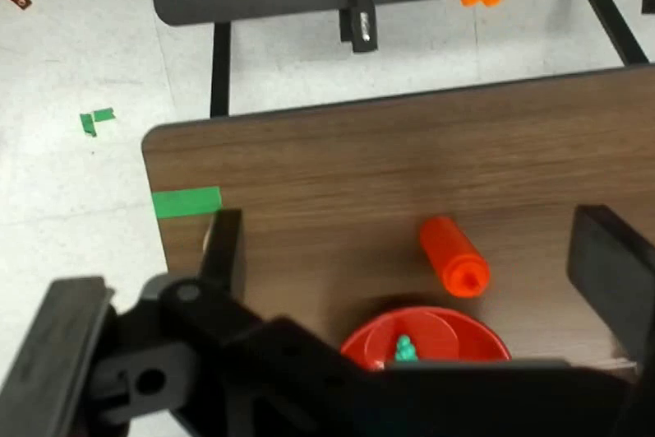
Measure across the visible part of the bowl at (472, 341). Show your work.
Physical size ≈ 12.4 cm
Edge pixels: (345, 340), (491, 331)
Apparent size = sqrt((491 - 345)^2 + (340 - 331)^2) = 146 px
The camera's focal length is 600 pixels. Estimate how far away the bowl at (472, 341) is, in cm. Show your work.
Distance = focal length * physical size / apparent size = 600 * 12.4 / 146 = 51.0 cm
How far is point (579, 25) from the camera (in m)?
1.160
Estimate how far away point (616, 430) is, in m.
0.076
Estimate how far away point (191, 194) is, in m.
0.532
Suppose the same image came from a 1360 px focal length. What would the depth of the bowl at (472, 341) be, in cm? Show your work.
Distance = focal length * physical size / apparent size = 1360 * 12.4 / 146 = 115.5 cm
